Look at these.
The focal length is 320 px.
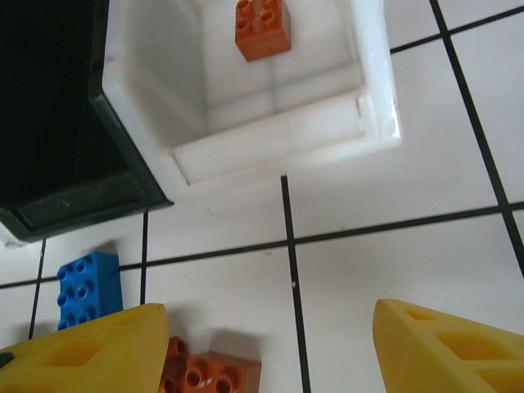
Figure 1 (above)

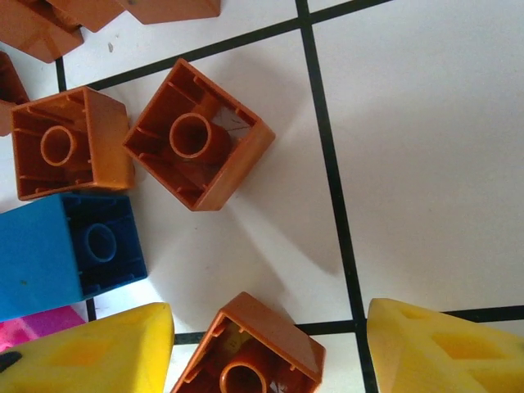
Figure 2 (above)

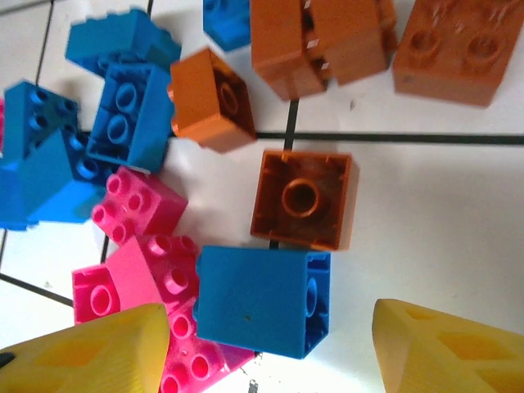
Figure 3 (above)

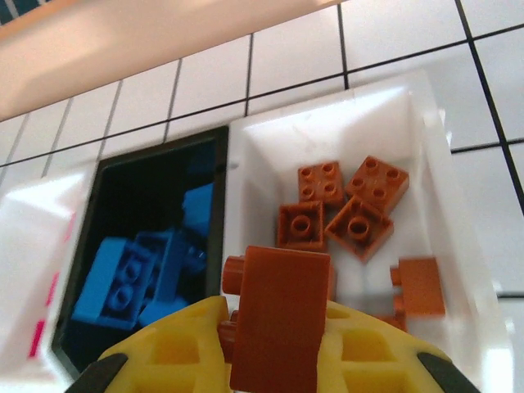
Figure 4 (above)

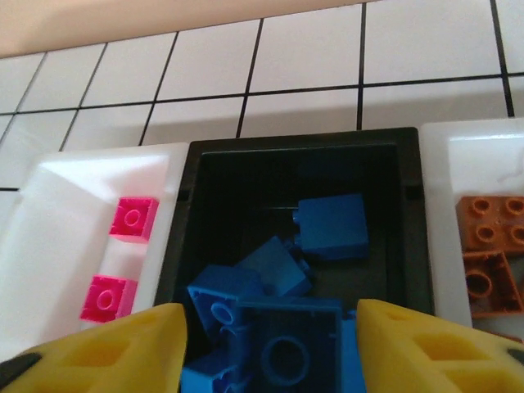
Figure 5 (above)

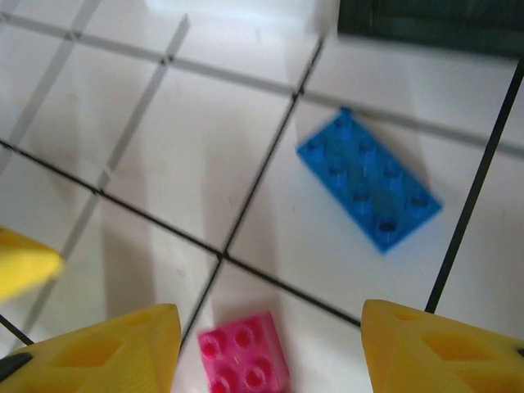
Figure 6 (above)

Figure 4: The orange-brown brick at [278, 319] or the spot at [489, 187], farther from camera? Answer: spot at [489, 187]
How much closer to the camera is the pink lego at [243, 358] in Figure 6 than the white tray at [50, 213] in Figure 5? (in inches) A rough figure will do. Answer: 3
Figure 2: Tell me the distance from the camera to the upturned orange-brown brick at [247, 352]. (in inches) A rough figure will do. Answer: 4
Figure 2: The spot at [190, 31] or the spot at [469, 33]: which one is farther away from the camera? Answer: spot at [190, 31]
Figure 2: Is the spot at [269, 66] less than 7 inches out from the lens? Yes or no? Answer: yes
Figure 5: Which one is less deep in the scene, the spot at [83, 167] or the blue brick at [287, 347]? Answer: blue brick at [287, 347]
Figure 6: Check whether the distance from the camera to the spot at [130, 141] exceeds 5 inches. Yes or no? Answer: yes
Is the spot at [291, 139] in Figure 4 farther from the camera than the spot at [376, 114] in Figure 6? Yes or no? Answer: yes
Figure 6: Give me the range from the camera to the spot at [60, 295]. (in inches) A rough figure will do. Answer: 8
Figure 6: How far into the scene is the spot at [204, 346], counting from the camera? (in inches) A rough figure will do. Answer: 6
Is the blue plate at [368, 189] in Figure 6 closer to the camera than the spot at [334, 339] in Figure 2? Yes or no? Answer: no
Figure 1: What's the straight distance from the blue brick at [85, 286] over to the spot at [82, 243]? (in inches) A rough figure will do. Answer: 2
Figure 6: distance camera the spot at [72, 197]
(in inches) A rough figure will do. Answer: 8
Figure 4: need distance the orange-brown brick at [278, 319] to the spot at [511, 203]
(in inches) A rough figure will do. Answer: 8
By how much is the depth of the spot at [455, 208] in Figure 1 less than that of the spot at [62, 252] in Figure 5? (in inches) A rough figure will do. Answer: 3
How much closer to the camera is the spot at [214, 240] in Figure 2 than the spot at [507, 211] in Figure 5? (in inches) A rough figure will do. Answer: 2
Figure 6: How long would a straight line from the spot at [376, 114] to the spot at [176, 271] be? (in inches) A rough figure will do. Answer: 5
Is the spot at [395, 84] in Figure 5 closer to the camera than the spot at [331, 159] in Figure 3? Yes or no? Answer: no
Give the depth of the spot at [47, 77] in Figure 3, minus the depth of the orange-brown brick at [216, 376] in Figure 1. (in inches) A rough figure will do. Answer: 3
